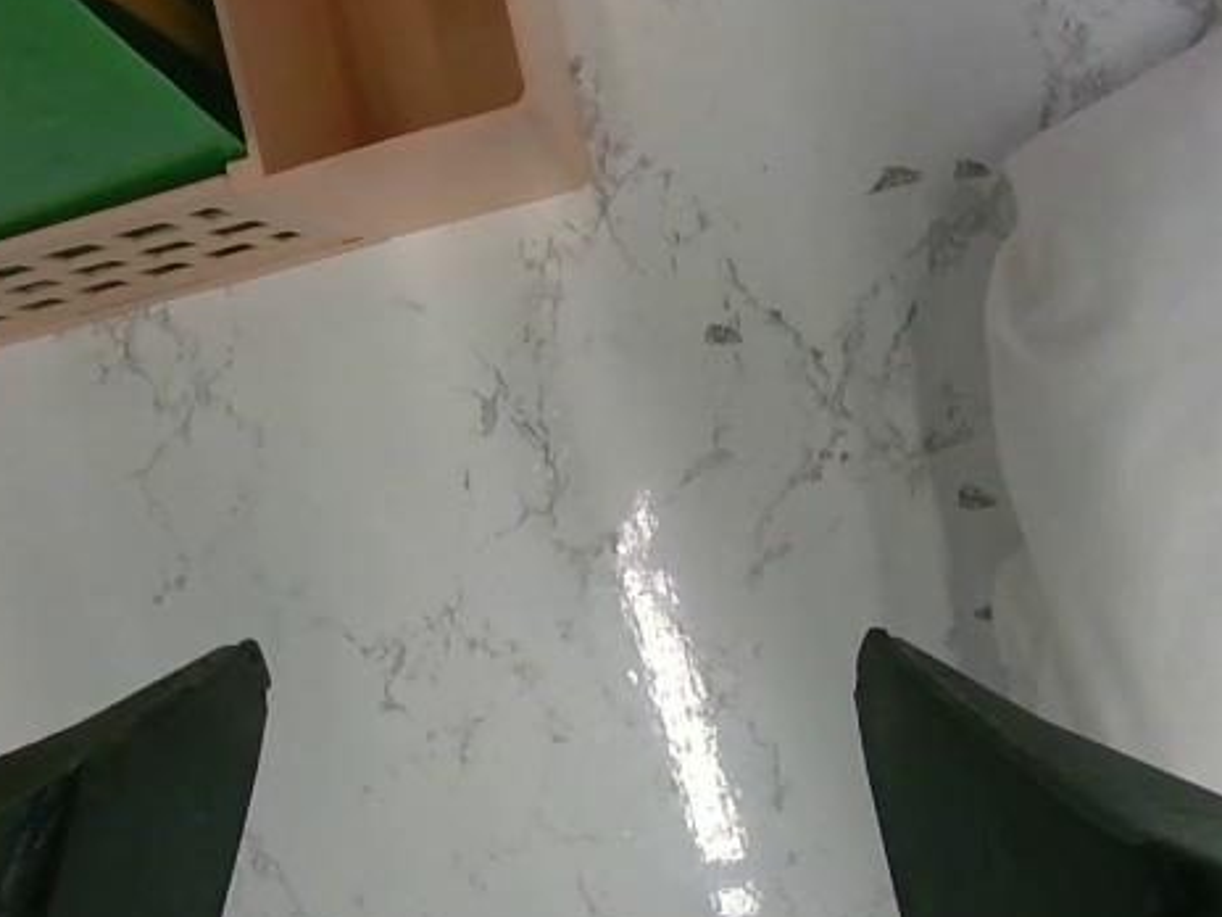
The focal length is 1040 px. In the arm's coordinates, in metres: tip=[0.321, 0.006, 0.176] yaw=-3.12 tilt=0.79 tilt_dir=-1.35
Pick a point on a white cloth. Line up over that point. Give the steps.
White cloth: pixel (1194, 296)
Where the gripper would land: (669, 542)
Offset right in the image ≈ 0.121 m
Offset up in the image ≈ 0.062 m
Image right, in the arm's axes = (cos(yaw), sin(yaw)) = (cos(-3.12), sin(-3.12)) = (-1.000, -0.022)
Image up, in the arm's axes = (-sin(yaw), cos(yaw)) = (0.022, -1.000)
Move = offset right × image right + offset up × image up = 0.121 × (-1.000, -0.022) + 0.062 × (0.022, -1.000) = (-0.120, -0.065) m
New position = tip + move = (0.321, 0.006) + (-0.120, -0.065) = (0.201, -0.059) m
Distance to move = √((-0.120)² + (-0.065)²) = 0.136 m
Lined up before moving (within 0.02 m)? 0.136 ≥ 0.02, so no
